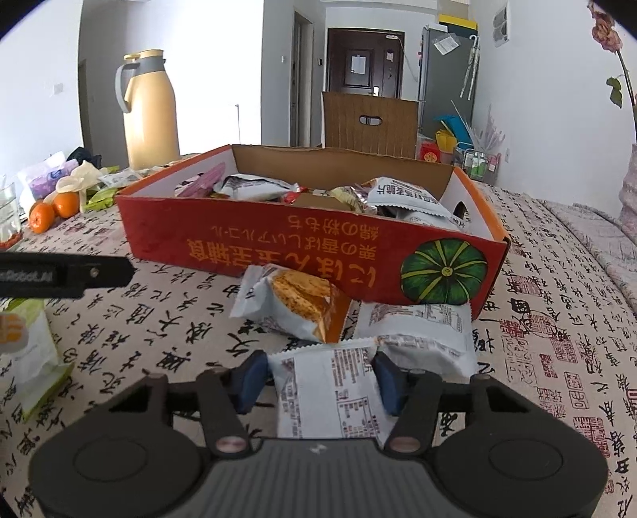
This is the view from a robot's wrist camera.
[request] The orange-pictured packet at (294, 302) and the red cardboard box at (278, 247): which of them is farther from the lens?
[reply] the red cardboard box
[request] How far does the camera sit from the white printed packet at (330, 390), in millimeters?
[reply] approximately 115 millimeters
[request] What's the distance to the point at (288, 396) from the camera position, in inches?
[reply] approximately 4.6 inches
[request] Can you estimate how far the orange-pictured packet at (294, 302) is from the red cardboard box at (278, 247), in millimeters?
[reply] approximately 53 millimeters
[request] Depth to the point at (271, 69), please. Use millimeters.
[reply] approximately 2297 millimeters
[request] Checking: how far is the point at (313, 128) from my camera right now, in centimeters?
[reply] approximately 384.4 centimeters
